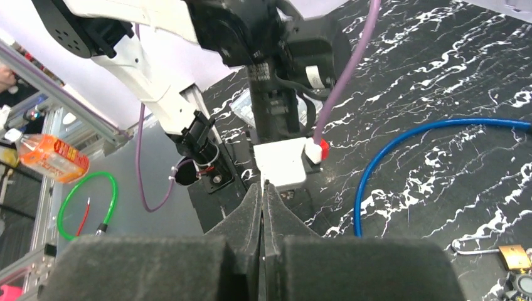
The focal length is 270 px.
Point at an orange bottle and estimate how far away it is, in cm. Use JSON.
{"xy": [47, 153], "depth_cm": 71.5}
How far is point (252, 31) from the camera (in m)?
0.261
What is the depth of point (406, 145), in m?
0.515
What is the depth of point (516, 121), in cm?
46.1
